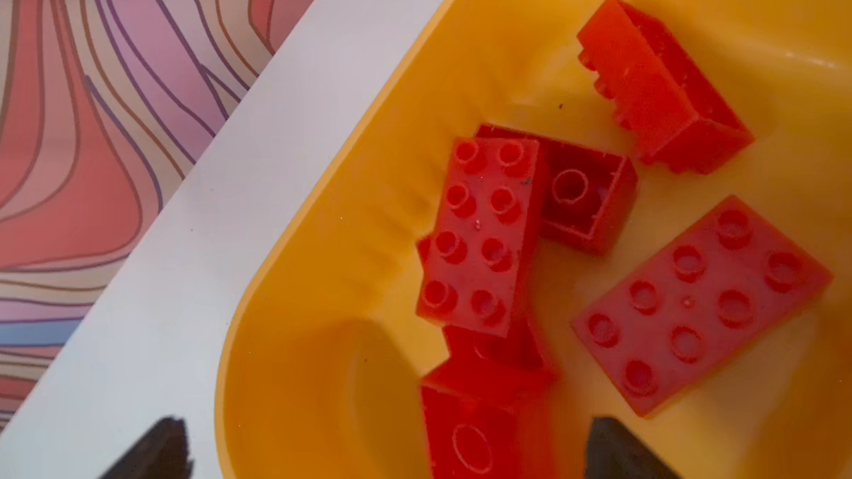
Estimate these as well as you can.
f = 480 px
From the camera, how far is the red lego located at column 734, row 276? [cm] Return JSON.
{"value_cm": 13.7}
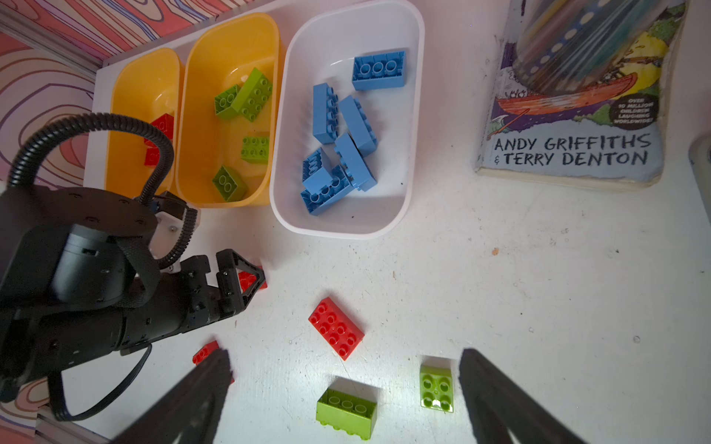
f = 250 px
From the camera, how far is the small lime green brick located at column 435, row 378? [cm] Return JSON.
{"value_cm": 25.4}
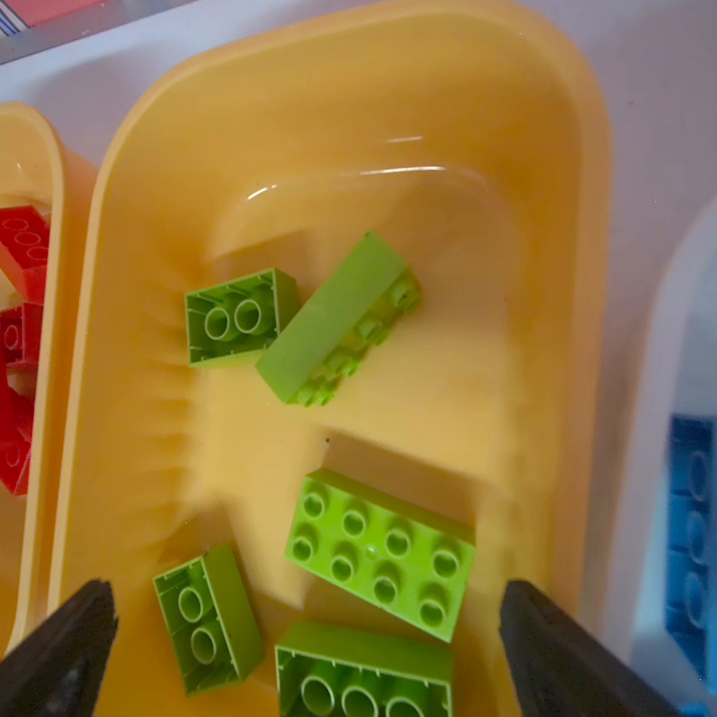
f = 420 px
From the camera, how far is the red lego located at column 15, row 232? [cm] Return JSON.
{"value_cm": 24.2}
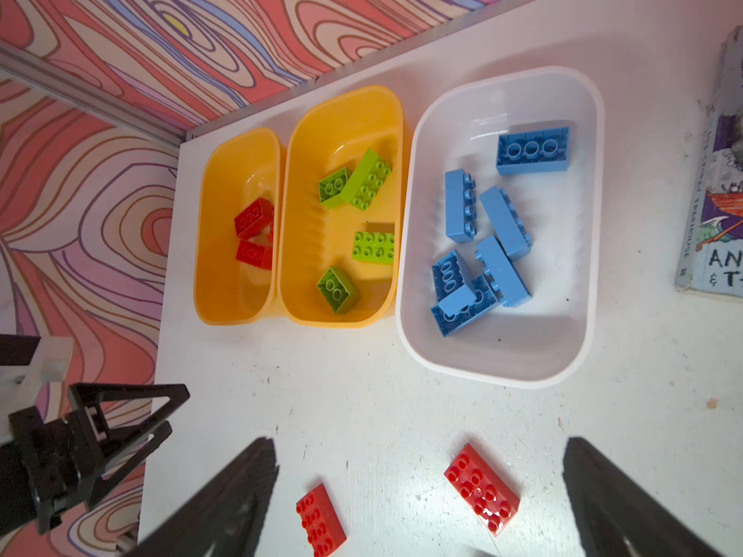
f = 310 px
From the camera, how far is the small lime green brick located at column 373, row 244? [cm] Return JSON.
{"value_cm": 36.6}
